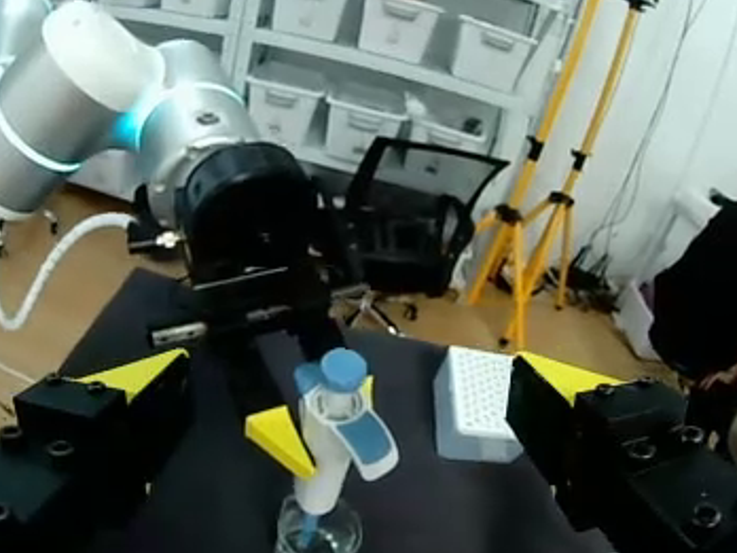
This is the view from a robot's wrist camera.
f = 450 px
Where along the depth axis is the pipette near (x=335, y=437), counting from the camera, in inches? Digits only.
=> 6.9
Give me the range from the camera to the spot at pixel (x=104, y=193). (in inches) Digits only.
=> 78.8
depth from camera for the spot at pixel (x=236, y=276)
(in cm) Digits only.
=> 24.2
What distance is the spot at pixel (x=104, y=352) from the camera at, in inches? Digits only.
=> 18.3
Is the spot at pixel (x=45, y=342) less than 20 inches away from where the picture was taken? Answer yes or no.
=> No
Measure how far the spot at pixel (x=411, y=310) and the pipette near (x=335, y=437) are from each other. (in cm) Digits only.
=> 177.0
